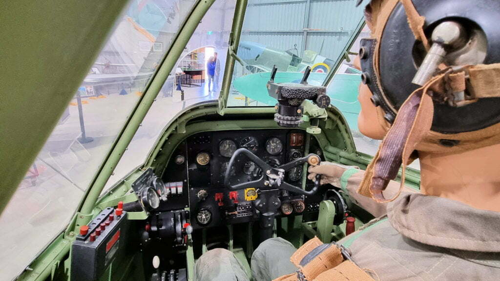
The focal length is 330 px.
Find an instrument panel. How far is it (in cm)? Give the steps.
Position in the image: (213, 166)
Endpoints: (160, 202), (316, 151)
Apparent span = √((316 - 160)² + (202 - 151)²) = 164 px
True span ≈ 72.0 cm
Depth = focal length × true span / apparent span = 330 × 72.0 / 164 = 144.9 cm
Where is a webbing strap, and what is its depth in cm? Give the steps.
Position in the image: (399, 143)
Endpoints: (368, 196), (441, 74)
Apparent span = √((441 - 368)² + (196 - 74)²) = 142 px
True span ≈ 19.1 cm
Depth = focal length × true span / apparent span = 330 × 19.1 / 142 = 44.4 cm
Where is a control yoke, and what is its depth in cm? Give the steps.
Position in the image: (272, 174)
Endpoints: (226, 172), (320, 176)
Apparent span = √((320 - 226)² + (176 - 172)²) = 94 px
True span ≈ 36.0 cm
Depth = focal length × true span / apparent span = 330 × 36.0 / 94 = 126.4 cm
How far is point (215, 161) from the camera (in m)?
1.424
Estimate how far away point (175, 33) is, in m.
0.910
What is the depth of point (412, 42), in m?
0.449
